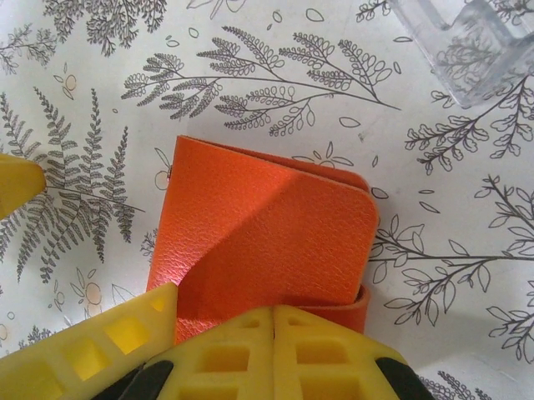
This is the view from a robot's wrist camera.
<question>What distance along the pointing axis separates the jaws from the card holder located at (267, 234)?</question>
<answer>1.4 cm.</answer>
<question>What up/down adjustment of the end effector, in its own frame, centers it on the card holder?
Options: down: 2.1 cm | up: 2.1 cm</question>
<answer>up: 2.1 cm</answer>
